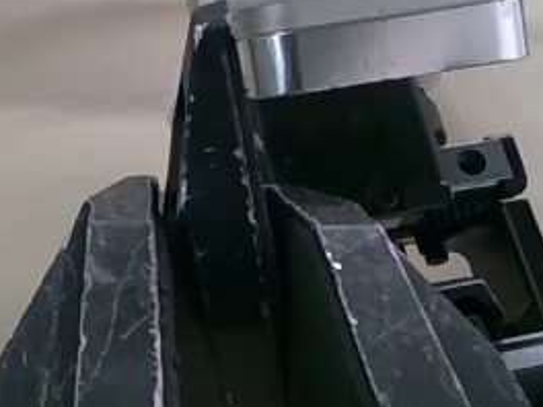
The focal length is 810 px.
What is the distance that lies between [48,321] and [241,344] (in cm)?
2.3

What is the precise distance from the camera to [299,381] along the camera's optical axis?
8.1cm

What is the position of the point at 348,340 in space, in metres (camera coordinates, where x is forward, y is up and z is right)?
(0.068, -0.011, 0.006)

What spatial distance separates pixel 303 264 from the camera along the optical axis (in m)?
0.081

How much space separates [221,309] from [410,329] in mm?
21

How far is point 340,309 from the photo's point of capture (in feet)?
0.233

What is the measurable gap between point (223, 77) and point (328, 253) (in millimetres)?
29

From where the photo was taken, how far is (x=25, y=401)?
0.205ft

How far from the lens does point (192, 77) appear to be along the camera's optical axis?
96mm

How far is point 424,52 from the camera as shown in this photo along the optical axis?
11.6 centimetres

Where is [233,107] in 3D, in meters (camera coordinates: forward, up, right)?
(0.093, 0.011, -0.004)

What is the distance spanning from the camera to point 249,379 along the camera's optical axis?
8.6 cm

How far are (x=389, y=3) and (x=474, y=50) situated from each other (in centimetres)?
1.4

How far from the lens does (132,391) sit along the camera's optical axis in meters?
0.061

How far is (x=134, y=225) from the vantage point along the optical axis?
0.262 ft

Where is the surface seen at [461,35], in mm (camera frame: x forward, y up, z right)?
(115, 24, 27)
